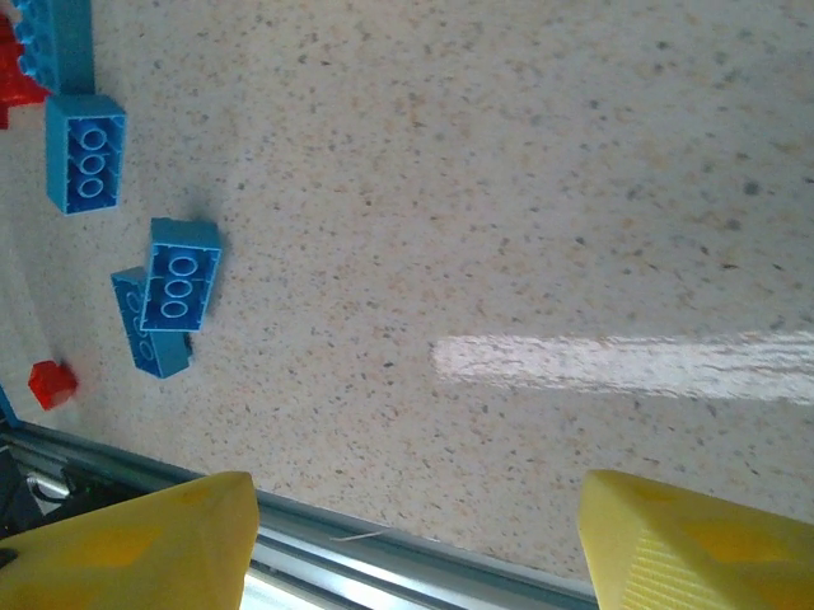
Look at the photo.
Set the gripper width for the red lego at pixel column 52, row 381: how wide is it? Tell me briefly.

Looks like 3.8cm.

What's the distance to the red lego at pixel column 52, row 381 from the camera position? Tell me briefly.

Somewhere near 44.2cm.

